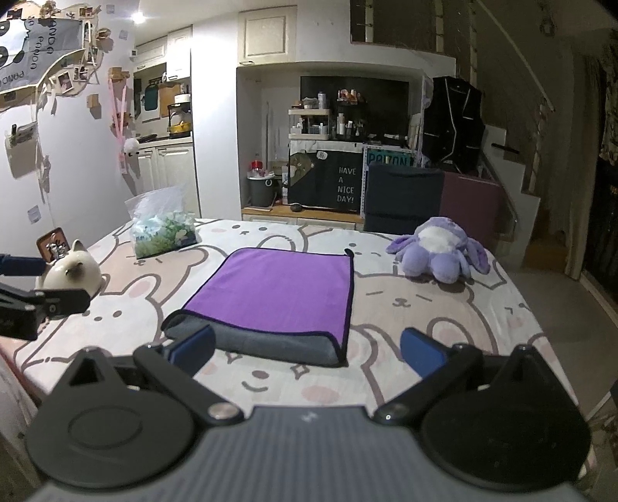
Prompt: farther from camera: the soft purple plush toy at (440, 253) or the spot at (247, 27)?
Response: The spot at (247, 27).

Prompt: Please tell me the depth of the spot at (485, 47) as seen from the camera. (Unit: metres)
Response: 1.395 metres.

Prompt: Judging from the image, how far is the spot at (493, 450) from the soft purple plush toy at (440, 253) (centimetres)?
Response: 57.6 centimetres.

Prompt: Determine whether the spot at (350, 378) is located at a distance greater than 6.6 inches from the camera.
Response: Yep.

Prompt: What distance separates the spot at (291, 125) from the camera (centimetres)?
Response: 220.7 centimetres.

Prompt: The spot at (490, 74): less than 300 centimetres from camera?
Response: Yep.

